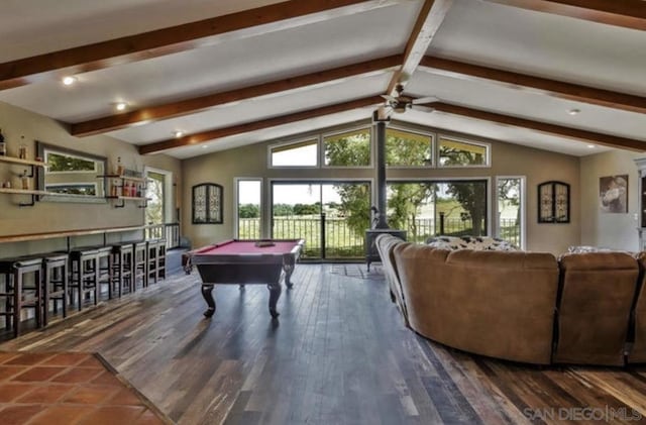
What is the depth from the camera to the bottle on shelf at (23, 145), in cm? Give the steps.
Edges: (21, 135), (23, 159)
Real size parallel to the image plane ~ 27.9 cm
Size in pixels = sqrt((23 - 21)**2 + (159 - 135)**2) = 24 px
Focal length ~ 400 px
Depth = focal length * real size / size in pixels = 400 * 27.9 / 24 = 465.0 cm
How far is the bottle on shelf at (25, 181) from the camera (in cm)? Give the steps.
Edges: (23, 170), (27, 189)
Real size parallel to the image plane ~ 23.4 cm
Size in pixels = sqrt((27 - 23)**2 + (189 - 170)**2) = 19 px
Depth = focal length * real size / size in pixels = 400 * 23.4 / 19 = 492.6 cm
